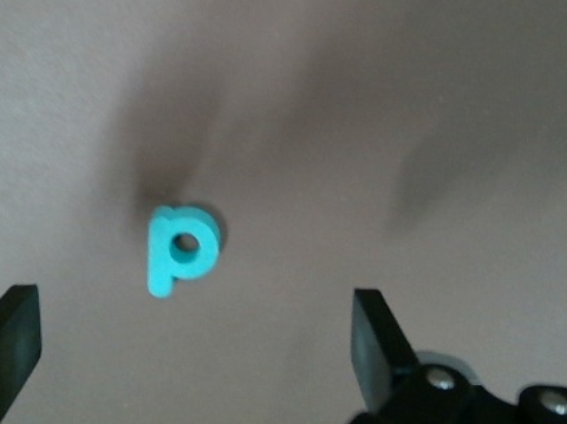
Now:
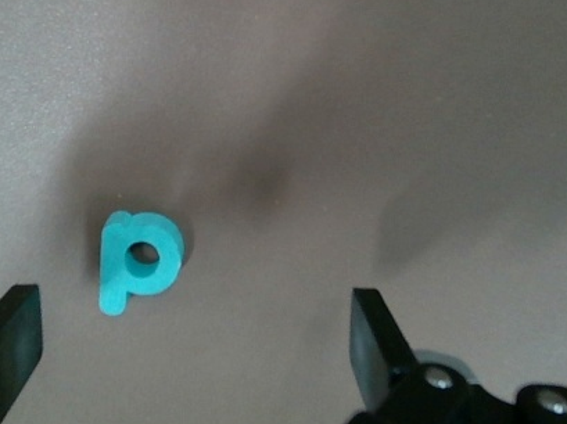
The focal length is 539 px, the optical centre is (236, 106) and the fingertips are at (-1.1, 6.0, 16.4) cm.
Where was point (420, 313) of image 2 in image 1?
[427, 286]
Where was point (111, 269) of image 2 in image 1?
[157, 257]
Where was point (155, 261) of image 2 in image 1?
[196, 249]
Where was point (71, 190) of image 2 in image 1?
[120, 178]
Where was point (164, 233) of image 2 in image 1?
[203, 225]
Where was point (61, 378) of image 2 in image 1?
[117, 353]
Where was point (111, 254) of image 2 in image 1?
[157, 244]
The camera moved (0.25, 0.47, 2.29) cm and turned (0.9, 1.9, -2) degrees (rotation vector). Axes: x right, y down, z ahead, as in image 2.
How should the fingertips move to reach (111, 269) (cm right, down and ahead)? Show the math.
In image 1: (157, 257)
Lens distortion: small
Corrected for the turn = (157, 257) rotated by (-0.9, -1.9, 2) degrees = (133, 264)
Parallax in x = 133 − 111 = 22 px
Pixels from centre = 133 − 236 = -103 px
Depth = (focal length × move right − pixels from centre × move ahead) / parallax = (539 × 0.25 − (-103) × 2.29) / 22 = (134.75 − (-235.87)) / 22 = 370.62 / 22 = 16.8 cm
Right of the camera = (x − centre x) × depth / focal length = (111 − 236) × 16.8 / 539 = -3.9 cm
Down from the camera = (y − centre y) × depth / focal length = (269 − 106) × 16.8 / 539 = 5.1 cm
From the fingertips = (right, down, depth) − fingertips = (-3.9, 5.1, 16.8) − (-1.1, 6.0, 16.4) = (-2.8, -0.9, 0.4) cm
Is that point where the fingertips would close? maybe
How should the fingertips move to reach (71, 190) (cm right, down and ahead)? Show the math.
In image 1: (120, 178)
Lens distortion: small
Corrected for the turn = (120, 178) rotated by (-0.9, -1.9, 2) degrees = (98, 183)
Parallax in x = 98 − 71 = 27 px
Pixels from centre = 98 − 236 = -138 px
Depth = (focal length × move right − pixels from centre × move ahead) / parallax = (539 × 0.25 − (-138) × 2.29) / 27 = (134.75 − (-316.02)) / 27 = 450.77 / 27 = 16.7 cm
Right of the camera = (x − centre x) × depth / focal length = (71 − 236) × 16.7 / 539 = -5.1 cm
Down from the camera = (y − centre y) × depth / focal length = (190 − 106) × 16.7 / 539 = 2.6 cm
From the fingertips = (right, down, depth) − fingertips = (-5.1, 2.6, 16.7) − (-1.1, 6.0, 16.4) = (-4.0, -3.4, 0.3) cm
Is that point where the fingertips would close? no
